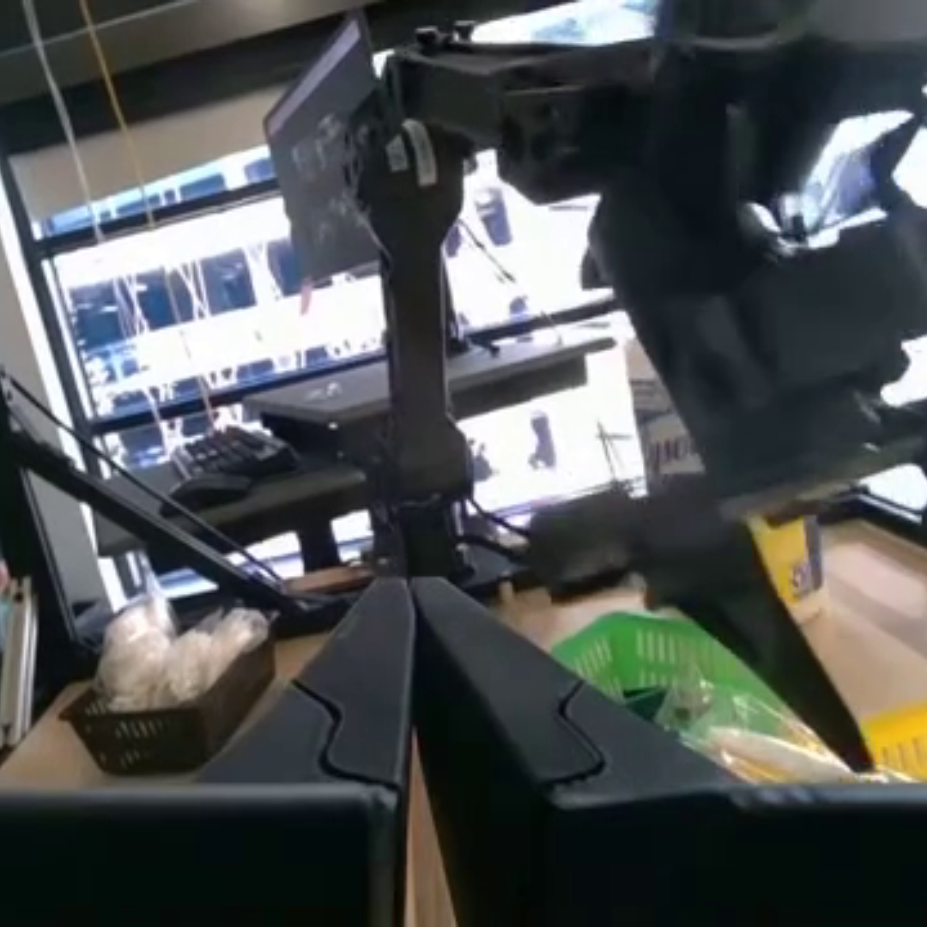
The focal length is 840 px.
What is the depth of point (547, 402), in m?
1.184
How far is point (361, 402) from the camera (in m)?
1.112
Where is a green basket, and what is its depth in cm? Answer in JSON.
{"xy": [637, 652], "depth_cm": 50.5}
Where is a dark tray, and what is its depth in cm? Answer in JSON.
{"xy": [155, 742], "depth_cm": 56.3}
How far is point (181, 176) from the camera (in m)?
3.245
